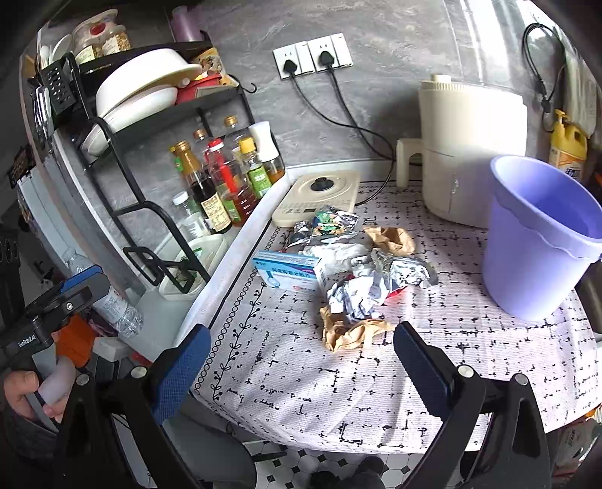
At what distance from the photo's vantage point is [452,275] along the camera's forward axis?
0.292 m

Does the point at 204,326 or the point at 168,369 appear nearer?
the point at 168,369

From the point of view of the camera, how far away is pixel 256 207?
0.519 m

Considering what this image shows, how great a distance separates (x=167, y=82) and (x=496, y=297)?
60.2cm

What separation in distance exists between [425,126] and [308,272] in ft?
1.024

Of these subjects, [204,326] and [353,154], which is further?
[353,154]

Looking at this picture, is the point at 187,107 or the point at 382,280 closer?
the point at 382,280

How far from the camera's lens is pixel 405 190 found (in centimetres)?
48.7

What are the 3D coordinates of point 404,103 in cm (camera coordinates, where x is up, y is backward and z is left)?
(35.8, -40.9, -24.0)

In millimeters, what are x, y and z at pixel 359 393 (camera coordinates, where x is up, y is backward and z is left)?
(-151, -220, -64)

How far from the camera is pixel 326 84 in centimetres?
43.3

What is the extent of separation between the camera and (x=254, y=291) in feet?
1.250

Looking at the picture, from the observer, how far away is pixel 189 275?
15.03 inches

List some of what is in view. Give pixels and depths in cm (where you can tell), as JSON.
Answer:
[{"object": "patterned tablecloth", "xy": [376, 369], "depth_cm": 23.5}, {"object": "black dish rack", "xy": [129, 179], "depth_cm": 25.5}, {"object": "cream appliance", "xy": [470, 158], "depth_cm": 26.2}, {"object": "purple bucket", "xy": [542, 241]}]

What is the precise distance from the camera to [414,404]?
0.619 ft

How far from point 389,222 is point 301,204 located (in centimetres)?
19.4

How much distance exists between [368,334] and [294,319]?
11.1 cm

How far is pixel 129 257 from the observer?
14.16 inches
